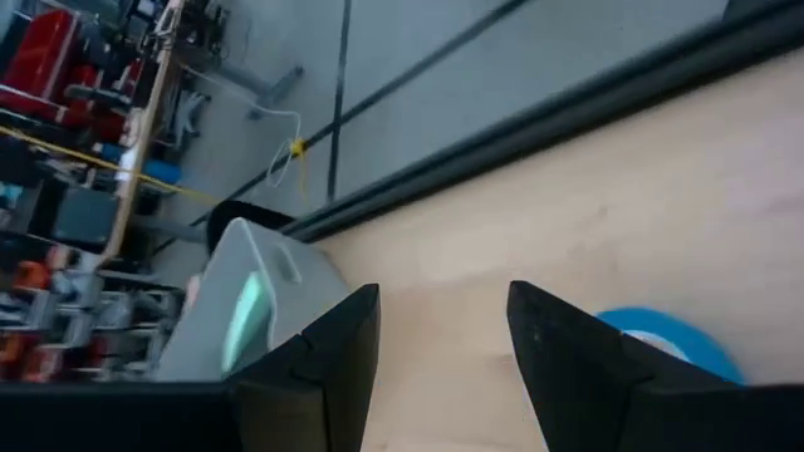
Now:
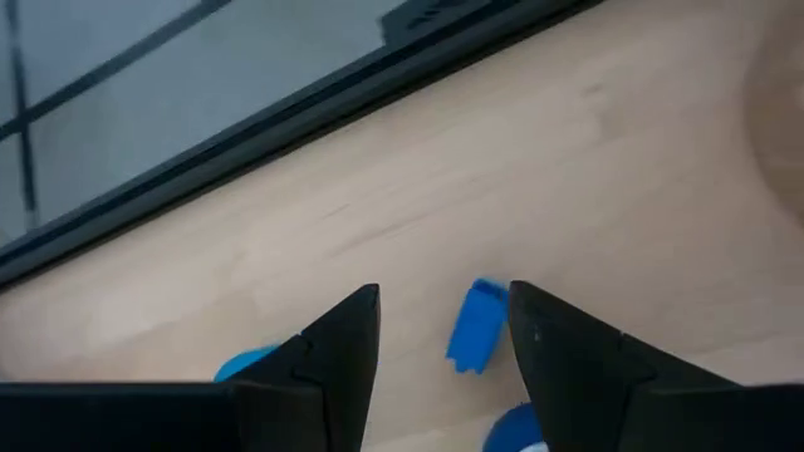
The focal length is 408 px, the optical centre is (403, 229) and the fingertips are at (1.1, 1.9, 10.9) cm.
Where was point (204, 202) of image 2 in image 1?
[549, 158]
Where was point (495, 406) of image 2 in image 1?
out of view
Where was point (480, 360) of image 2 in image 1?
out of view
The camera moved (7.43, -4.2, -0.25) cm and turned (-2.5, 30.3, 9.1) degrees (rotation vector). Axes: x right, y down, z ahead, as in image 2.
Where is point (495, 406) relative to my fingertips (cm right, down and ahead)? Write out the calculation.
Same point in image 1: out of view, so can't triangulate
Depth by eye ≈ 18.4 cm
Right of the camera = (x - centre x) * depth / focal length = (495 - 403) * 18.4 / 408 = 4.1 cm
Down from the camera = (y - centre y) * depth / focal length = (406 - 229) * 18.4 / 408 = 8.0 cm
Offset = (right, down, depth) - fingertips = (4.1, 8.0, 18.4) - (1.1, 1.9, 10.9) = (3.0, 6.1, 7.5) cm
If I closed now, would that point be between the fingertips? no
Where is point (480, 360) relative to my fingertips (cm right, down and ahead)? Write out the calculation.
Same point in image 1: out of view, so can't triangulate
Depth by eye ≈ 17.4 cm
Right of the camera = (x - centre x) * depth / focal length = (480 - 403) * 17.4 / 408 = 3.3 cm
Down from the camera = (y - centre y) * depth / focal length = (360 - 229) * 17.4 / 408 = 5.6 cm
Offset = (right, down, depth) - fingertips = (3.3, 5.6, 17.4) - (1.1, 1.9, 10.9) = (2.2, 3.7, 6.5) cm
If I closed now, would that point be between the fingertips? no
